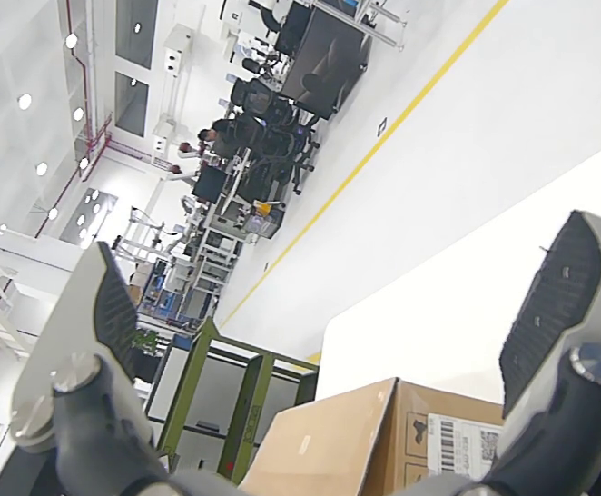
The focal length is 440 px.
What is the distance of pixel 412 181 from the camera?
2306mm

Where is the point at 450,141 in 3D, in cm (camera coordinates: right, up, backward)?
(72.0, 52.7, -205.3)

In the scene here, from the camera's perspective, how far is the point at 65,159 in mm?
5835

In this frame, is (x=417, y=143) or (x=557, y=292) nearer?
(x=557, y=292)

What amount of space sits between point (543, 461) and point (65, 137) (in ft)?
21.615

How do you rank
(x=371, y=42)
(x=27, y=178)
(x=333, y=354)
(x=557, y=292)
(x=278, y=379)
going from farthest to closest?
(x=27, y=178), (x=371, y=42), (x=278, y=379), (x=333, y=354), (x=557, y=292)

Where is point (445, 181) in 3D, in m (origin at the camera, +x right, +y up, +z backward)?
(0.668, 0.319, -1.998)

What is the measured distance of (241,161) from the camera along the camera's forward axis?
4171 millimetres

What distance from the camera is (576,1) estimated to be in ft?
4.883

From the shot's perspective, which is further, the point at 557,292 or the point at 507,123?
the point at 507,123

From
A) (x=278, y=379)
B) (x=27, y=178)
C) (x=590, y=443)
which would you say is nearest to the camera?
(x=590, y=443)

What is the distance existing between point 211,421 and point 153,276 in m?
3.852

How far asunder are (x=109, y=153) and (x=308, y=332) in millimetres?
4350

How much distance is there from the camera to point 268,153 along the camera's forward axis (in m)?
4.171

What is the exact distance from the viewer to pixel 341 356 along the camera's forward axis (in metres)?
0.896

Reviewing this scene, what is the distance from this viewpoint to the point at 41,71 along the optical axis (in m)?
4.843

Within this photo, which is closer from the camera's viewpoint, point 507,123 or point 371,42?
point 507,123

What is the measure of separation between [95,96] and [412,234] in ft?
17.173

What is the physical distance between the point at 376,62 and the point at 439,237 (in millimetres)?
2441

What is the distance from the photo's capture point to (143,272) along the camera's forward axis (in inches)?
223.66

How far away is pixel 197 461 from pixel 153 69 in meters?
5.063

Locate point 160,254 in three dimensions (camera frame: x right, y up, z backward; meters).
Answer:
(-1.799, -0.071, -5.621)

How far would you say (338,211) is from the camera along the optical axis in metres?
3.295
